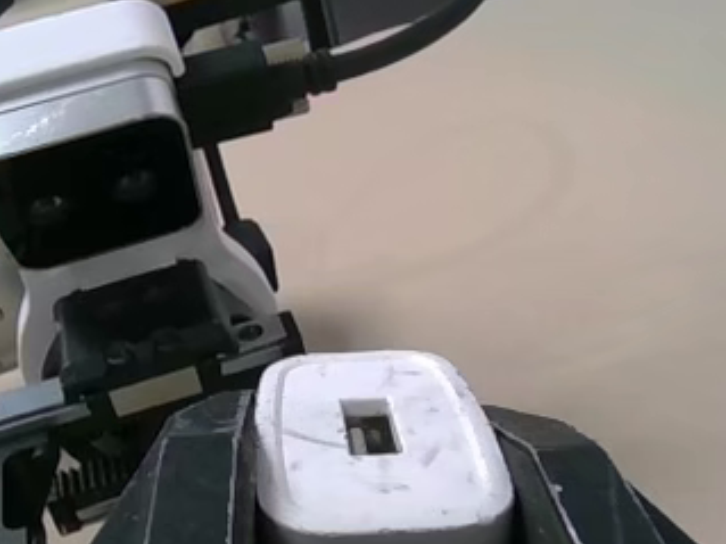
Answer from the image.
The camera is separated from pixel (212, 413) by 0.088 meters.
Of pixel (7, 103) and the small rectangular port seen at (367, 433), nearest the camera position is the small rectangular port seen at (367, 433).
The distance between the camera and pixel (312, 454) comes out to 0.081 meters.
